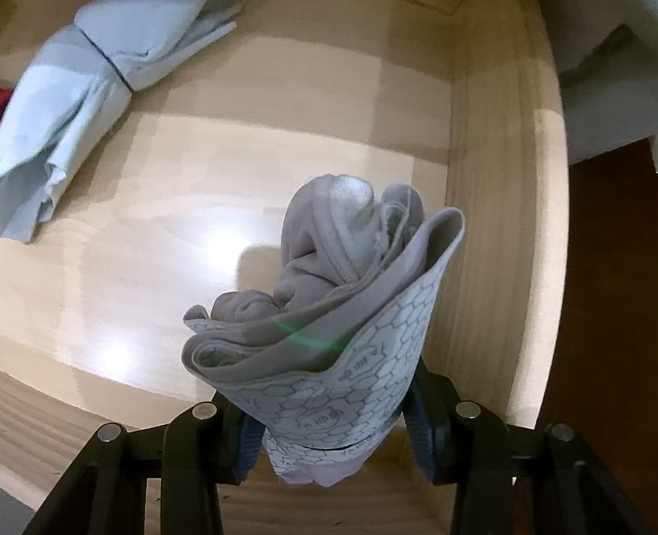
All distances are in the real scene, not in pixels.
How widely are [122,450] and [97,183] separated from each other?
5.06 inches

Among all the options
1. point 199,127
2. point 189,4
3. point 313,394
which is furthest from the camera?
point 199,127

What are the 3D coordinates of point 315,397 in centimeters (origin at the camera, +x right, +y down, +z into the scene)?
(-0.3, 2.9, 7.1)

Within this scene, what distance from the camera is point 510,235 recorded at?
0.356 feet

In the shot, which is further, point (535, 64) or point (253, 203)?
point (253, 203)

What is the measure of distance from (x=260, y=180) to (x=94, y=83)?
0.088 meters

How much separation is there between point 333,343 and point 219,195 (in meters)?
0.101

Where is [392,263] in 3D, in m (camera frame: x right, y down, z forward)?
(0.013, -0.001, 0.069)

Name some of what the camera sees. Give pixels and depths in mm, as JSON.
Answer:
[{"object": "blue roll", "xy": [105, 85], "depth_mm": 94}, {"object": "rolled grey underwear", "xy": [332, 284], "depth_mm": 75}]

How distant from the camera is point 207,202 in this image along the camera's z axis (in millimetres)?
139

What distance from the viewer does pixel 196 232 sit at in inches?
5.44

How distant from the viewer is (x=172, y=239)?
136 millimetres

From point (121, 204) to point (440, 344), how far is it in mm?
167

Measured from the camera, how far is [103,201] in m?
0.131

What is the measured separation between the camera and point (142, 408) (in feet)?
0.432

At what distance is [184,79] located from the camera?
0.449 feet

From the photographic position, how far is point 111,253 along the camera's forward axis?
131 millimetres
